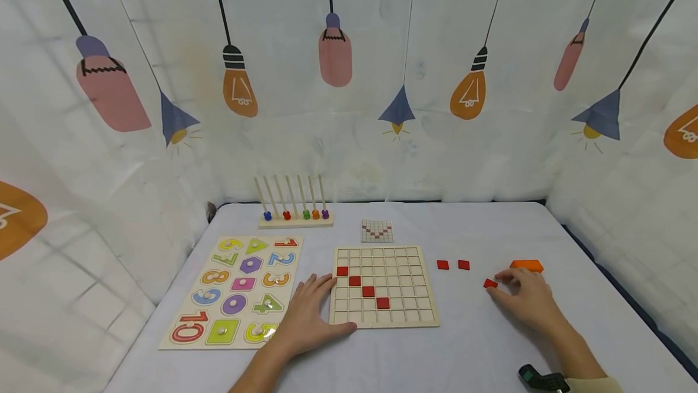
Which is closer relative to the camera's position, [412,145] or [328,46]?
[328,46]

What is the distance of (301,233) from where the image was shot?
0.759 meters

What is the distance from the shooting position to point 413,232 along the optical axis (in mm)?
751

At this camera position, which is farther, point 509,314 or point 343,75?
point 343,75

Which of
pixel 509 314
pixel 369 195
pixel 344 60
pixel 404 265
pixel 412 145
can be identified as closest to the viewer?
pixel 509 314

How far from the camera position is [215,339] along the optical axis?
0.532 m

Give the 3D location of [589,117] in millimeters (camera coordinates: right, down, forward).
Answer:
(620, -226, 671)

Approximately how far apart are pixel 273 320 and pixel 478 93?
722 mm

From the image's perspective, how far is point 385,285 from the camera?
24.36 inches

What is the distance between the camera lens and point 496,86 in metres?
0.627

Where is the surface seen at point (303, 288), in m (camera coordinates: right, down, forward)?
(-0.096, 0.220, 0.595)

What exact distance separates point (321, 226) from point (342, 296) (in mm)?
246

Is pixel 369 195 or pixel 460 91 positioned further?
pixel 369 195

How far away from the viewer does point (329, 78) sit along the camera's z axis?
24.82 inches

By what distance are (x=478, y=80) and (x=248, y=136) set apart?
588 mm

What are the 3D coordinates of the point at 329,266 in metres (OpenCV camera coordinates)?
(-0.046, 0.187, 0.665)

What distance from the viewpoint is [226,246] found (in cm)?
72.3

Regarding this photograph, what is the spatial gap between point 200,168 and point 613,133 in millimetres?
1041

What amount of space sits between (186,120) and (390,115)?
1.644ft

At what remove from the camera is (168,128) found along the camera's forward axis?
626 millimetres

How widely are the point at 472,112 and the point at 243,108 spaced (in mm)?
561

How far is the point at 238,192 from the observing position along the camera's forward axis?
0.867 metres

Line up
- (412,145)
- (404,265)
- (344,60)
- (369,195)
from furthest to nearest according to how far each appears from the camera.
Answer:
(369,195)
(412,145)
(404,265)
(344,60)
